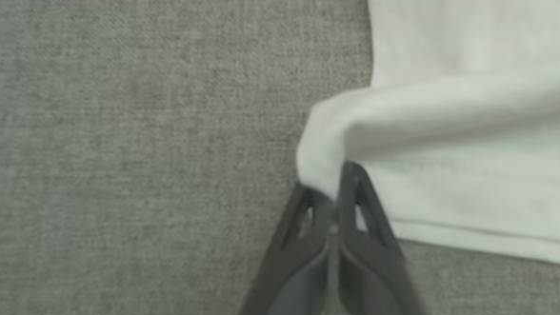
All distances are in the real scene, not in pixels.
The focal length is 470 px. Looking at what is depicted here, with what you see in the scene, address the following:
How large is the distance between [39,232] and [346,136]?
0.070 m

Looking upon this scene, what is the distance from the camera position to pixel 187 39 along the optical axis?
117 millimetres

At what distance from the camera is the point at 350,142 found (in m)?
0.098

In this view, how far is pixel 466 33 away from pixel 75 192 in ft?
0.307

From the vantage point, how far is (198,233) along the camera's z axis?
104 mm

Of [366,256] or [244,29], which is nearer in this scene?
[366,256]

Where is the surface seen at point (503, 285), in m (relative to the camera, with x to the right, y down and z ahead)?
(0.050, 0.029, 0.099)

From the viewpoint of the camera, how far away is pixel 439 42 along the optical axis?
0.102m

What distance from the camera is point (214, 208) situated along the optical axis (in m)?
0.105

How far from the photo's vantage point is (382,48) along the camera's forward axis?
11.1cm

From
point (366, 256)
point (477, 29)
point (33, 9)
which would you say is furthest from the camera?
point (33, 9)

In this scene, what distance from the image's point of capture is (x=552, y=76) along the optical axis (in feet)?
0.287

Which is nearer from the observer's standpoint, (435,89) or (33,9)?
(435,89)

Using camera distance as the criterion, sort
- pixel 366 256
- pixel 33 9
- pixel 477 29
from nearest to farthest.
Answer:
pixel 366 256 → pixel 477 29 → pixel 33 9

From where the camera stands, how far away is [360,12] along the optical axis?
0.384 ft

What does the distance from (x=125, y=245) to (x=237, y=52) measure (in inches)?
2.04

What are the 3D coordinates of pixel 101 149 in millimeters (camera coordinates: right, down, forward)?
(-41, -2, 110)

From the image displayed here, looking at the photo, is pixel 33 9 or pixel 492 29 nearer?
pixel 492 29

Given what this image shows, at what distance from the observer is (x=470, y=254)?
10.2 centimetres

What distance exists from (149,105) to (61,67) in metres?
0.024

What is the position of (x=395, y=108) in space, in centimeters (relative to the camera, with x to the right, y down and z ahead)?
(2.4, -1.0, 9.3)

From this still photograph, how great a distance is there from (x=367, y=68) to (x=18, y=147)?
0.275 ft
